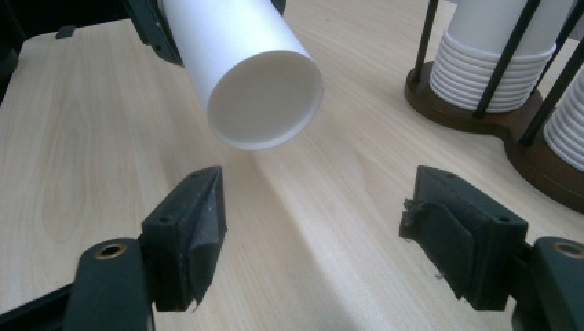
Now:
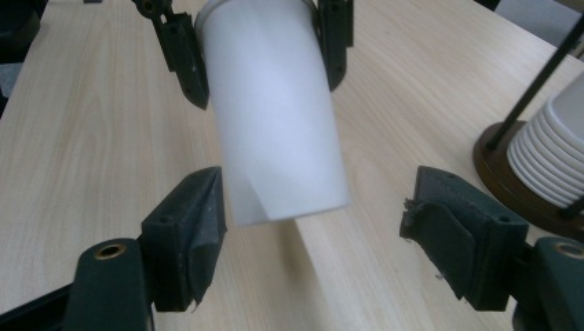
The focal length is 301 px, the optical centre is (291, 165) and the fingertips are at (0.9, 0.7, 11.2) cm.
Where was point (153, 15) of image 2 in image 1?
out of view
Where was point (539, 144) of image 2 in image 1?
[446, 63]
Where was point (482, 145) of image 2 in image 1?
[409, 81]
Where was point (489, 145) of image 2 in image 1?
[414, 79]
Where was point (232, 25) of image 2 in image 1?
out of view
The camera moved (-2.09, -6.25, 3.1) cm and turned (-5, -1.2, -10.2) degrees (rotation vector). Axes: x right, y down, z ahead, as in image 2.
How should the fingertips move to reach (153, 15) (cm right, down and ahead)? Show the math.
Same point in image 1: out of view, so can't triangulate
Estimated depth ~ 12.1 cm
Right of the camera = (x - centre x) * depth / focal length = (153 - 291) * 12.1 / 301 = -5.5 cm
Down from the camera = (y - centre y) * depth / focal length = (15 - 165) * 12.1 / 301 = -6.0 cm
From the fingertips = (right, down, depth) - fingertips = (-5.5, -6.0, 12.1) - (0.9, 0.7, 11.2) = (-6.4, -6.7, 0.9) cm
Between the fingers? no
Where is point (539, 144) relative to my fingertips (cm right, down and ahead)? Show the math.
Same point in image 1: (446, 63)
Lens distortion: small
Corrected for the turn = (446, 63) rotated by (5, 1.2, 10.2) degrees = (478, 63)
Parallax in y = 63 - 144 = -81 px
Pixels from centre = 63 - 165 = -102 px
Depth = (focal length * move down - pixels from centre * move ahead) / parallax = (301 * (-6.25) - (-102) * 3.1) / (-81) = (-1881.25 - (-316.2)) / (-81) = -1565.05 / (-81) = 19.3 cm
Right of the camera ~ 16.1 cm
Down from the camera ~ -1.4 cm
From the fingertips = (right, down, depth) - fingertips = (16.1, -1.4, 19.3) - (0.9, 0.7, 11.2) = (15.2, -2.1, 8.1) cm
Between the fingers? no
